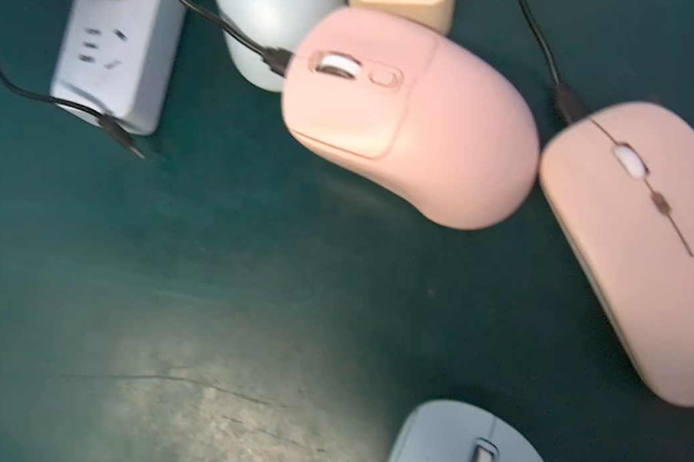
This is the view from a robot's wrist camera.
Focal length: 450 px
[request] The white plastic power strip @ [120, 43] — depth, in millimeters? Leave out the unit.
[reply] 216
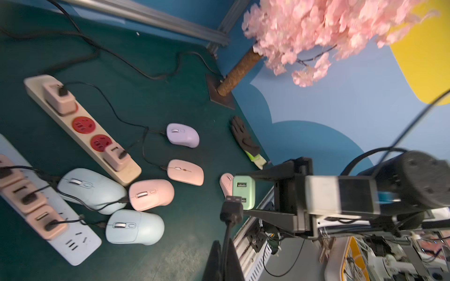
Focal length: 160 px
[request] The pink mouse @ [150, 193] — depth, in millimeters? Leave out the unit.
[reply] 333
